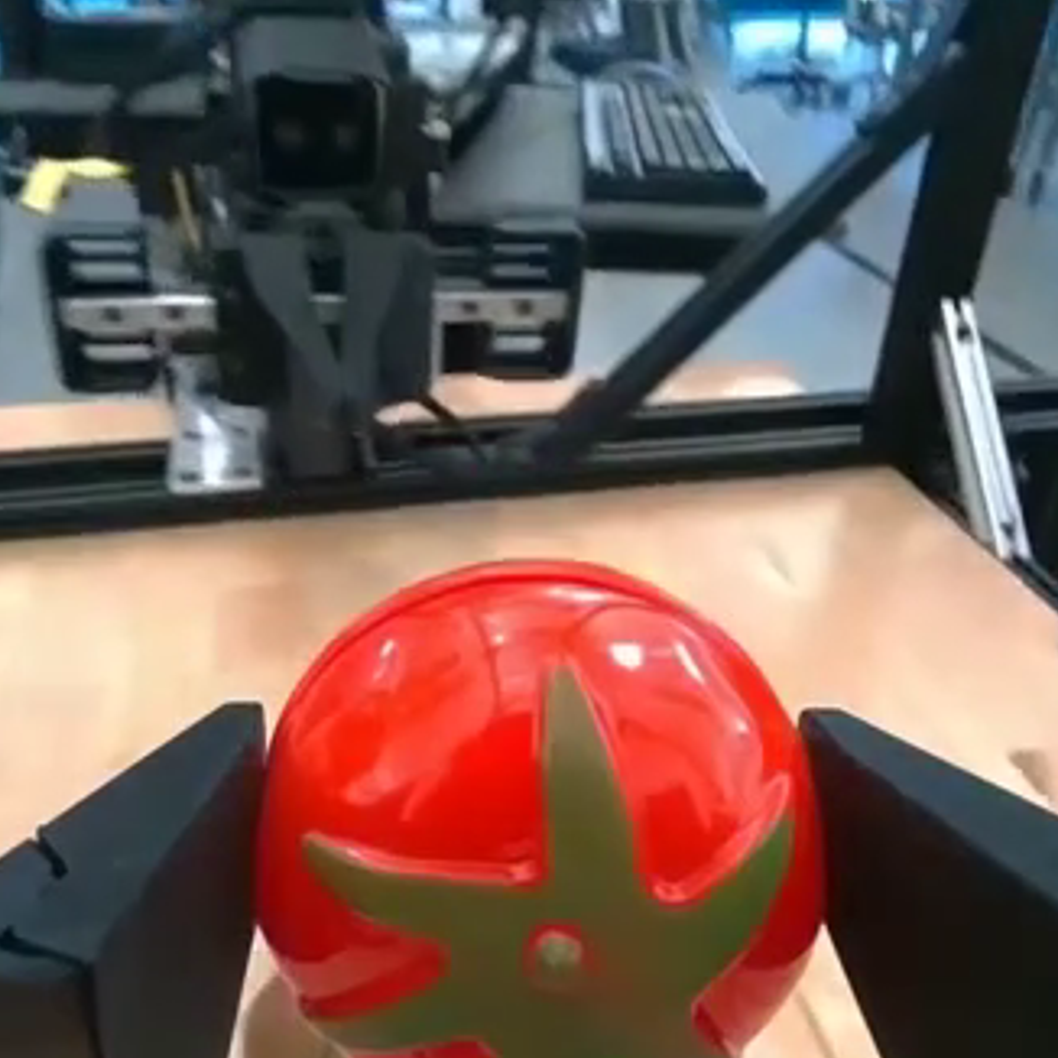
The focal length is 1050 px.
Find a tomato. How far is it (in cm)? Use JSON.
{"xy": [540, 887], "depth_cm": 8.4}
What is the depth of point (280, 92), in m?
0.332
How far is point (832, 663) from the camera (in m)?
0.497
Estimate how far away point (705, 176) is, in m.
0.892
